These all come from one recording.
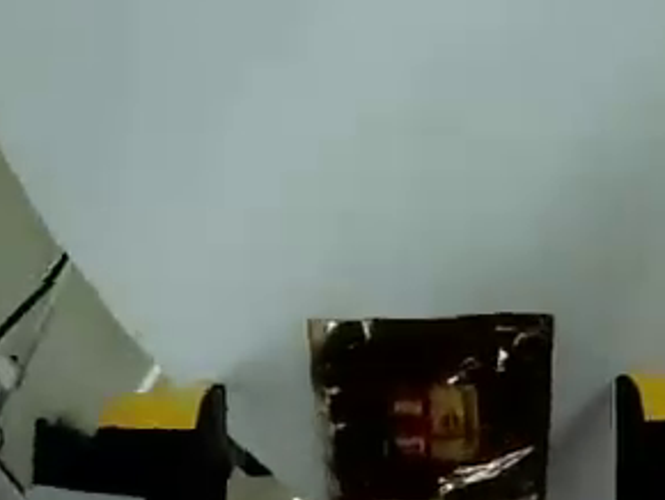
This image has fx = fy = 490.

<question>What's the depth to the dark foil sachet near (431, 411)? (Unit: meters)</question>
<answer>around 0.128 m</answer>
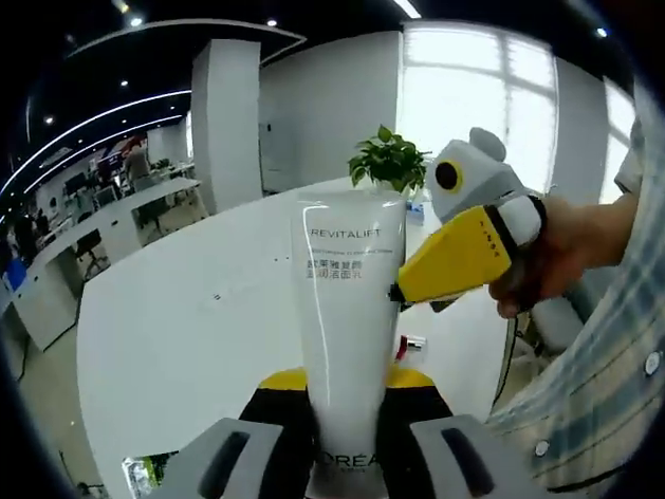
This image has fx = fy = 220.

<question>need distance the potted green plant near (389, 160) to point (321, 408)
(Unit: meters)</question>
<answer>around 0.949 m</answer>
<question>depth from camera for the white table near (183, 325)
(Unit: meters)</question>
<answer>around 0.387 m</answer>
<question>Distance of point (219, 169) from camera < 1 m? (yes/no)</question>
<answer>no</answer>
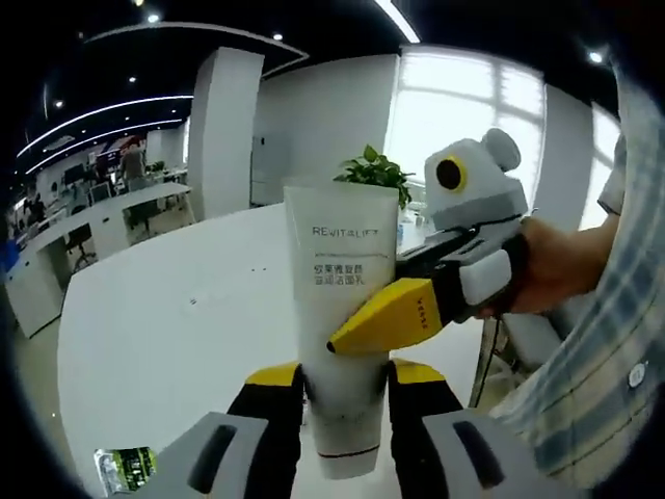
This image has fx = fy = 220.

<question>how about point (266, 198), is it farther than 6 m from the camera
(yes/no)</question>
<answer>no</answer>
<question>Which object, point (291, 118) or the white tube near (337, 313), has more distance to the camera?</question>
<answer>point (291, 118)</answer>
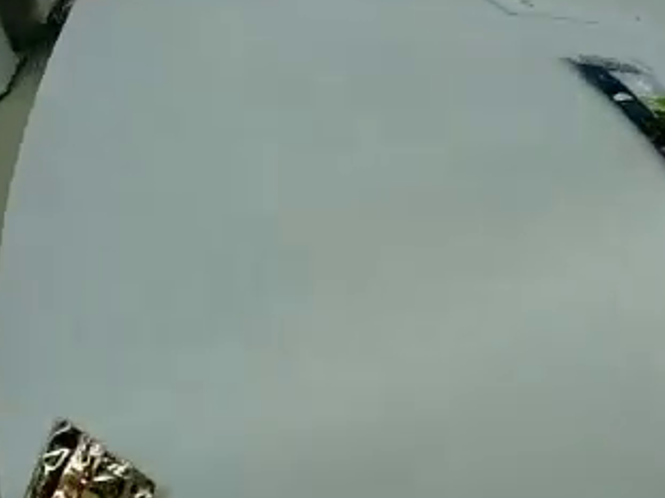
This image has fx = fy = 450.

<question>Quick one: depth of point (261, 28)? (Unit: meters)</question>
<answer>around 0.359 m</answer>
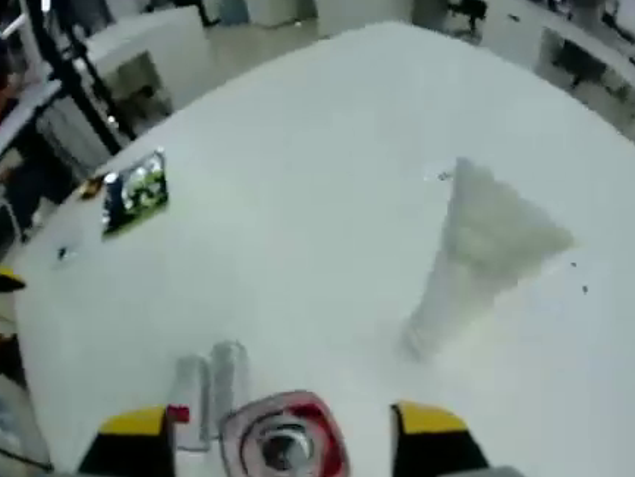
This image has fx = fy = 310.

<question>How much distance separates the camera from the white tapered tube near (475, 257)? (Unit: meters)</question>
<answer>around 0.128 m</answer>
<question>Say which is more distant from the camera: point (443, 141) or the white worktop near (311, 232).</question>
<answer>point (443, 141)</answer>
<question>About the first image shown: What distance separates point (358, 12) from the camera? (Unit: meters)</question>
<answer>around 0.122 m</answer>
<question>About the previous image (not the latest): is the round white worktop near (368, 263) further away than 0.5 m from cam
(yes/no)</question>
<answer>no</answer>
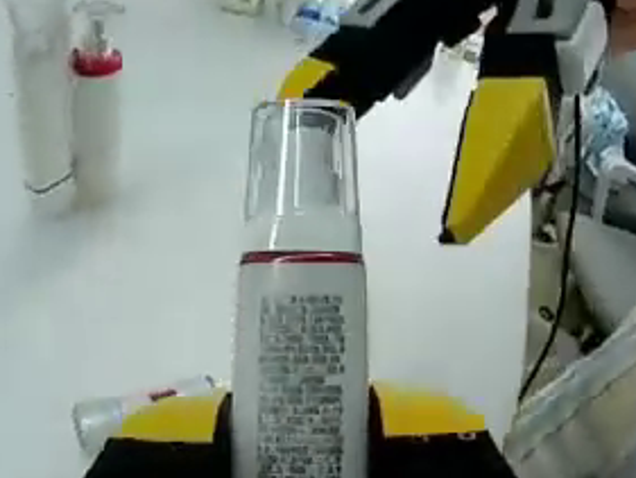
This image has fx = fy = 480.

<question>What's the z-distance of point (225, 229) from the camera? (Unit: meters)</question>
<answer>around 0.403 m</answer>
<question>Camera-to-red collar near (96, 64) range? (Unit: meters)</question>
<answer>around 0.306 m</answer>
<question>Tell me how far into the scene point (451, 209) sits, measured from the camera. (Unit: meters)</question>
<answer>around 0.116 m</answer>
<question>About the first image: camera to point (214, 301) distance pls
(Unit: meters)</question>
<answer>around 0.139 m</answer>
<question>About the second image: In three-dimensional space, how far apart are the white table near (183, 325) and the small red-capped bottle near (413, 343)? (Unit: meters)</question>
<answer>around 0.467 m</answer>
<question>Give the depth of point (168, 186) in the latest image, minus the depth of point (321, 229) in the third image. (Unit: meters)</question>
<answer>0.333 m</answer>
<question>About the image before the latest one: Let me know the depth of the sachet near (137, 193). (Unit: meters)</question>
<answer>around 0.400 m</answer>
